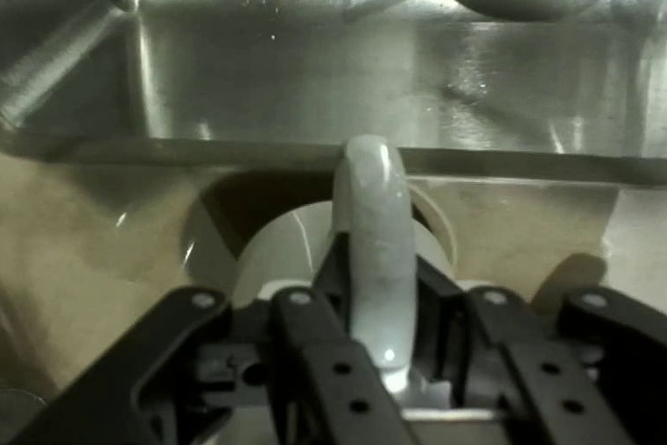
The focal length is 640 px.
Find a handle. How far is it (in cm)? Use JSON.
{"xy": [370, 176], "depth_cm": 15.2}
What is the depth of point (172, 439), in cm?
11.1
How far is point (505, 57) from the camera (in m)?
0.368
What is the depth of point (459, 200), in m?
0.234
